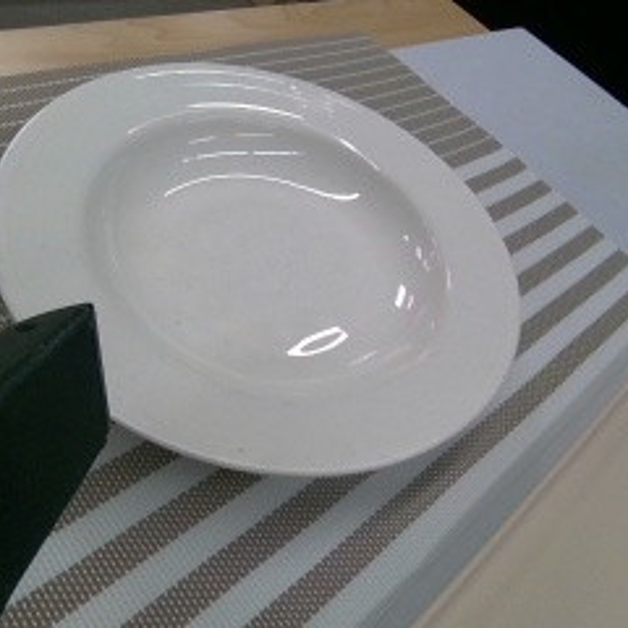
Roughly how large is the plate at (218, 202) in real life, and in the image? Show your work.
True size ≈ 20.2 cm
Opposite edges: (4, 160), (501, 381)
Apparent size = sqrt((501 - 4)^2 + (381 - 160)^2) = 544 px
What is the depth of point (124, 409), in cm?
16.6
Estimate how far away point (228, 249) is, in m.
0.26
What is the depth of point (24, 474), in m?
0.07
